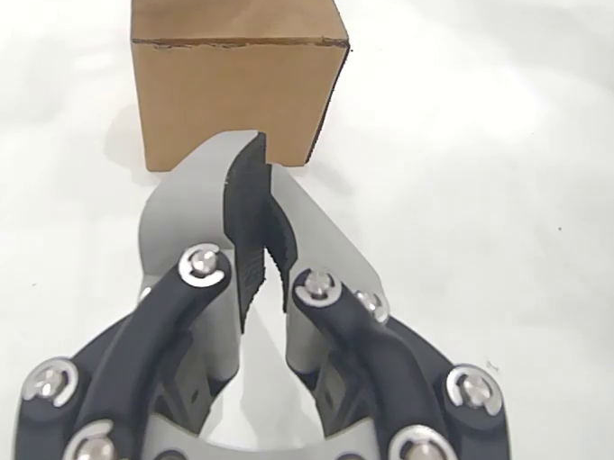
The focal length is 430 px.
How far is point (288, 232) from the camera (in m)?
0.101
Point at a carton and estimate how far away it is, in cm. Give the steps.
Location: (238, 52)
Endpoints: (132, 53), (349, 46)
Apparent size = sqrt((349 - 132)^2 + (53 - 46)^2) = 217 px
True size: about 8.2 cm
Distance from the camera = focal length * true size / apparent size = 430 * 8.2 / 217 = 16.2 cm
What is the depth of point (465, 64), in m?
0.300
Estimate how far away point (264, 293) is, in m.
0.186
